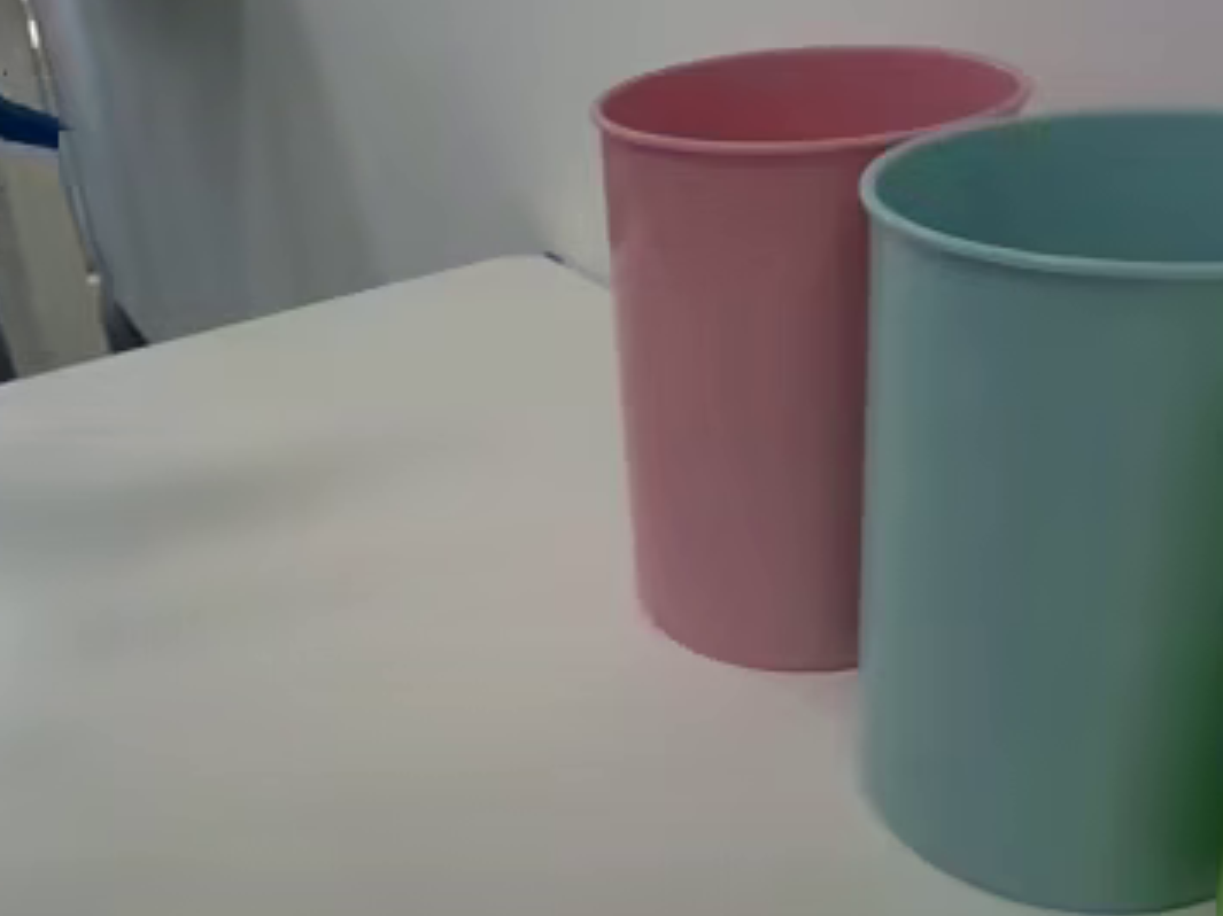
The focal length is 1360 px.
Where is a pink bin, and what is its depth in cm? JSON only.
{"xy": [738, 232], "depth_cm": 44.8}
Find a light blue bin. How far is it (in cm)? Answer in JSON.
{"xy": [1093, 414], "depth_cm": 33.5}
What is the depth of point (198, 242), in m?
2.029
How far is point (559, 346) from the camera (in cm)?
87.7
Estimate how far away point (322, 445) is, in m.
0.784
